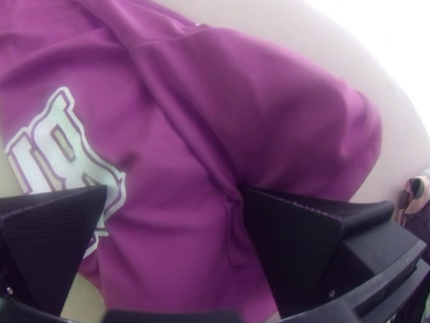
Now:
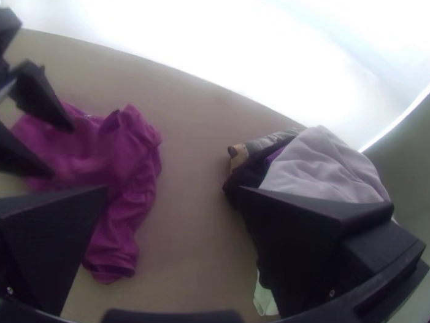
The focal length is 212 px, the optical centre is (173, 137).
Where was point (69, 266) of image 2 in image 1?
on the gripper
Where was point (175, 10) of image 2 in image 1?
out of view
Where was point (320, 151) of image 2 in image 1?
out of view
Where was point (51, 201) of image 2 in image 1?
on the gripper
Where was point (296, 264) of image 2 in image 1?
on the gripper
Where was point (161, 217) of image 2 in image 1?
hidden
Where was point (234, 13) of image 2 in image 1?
out of view
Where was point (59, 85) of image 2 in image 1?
out of view
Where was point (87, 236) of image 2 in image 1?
on the gripper
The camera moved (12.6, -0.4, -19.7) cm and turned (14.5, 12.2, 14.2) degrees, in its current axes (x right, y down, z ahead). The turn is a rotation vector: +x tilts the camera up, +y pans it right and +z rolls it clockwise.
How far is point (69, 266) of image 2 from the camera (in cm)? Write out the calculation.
Same point in image 1: it moves with the camera, so can't triangulate
Estimated depth ≈ 6.6 cm
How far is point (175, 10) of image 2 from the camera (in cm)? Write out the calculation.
Same point in image 1: out of view, so can't triangulate
Estimated depth ≈ 53.5 cm
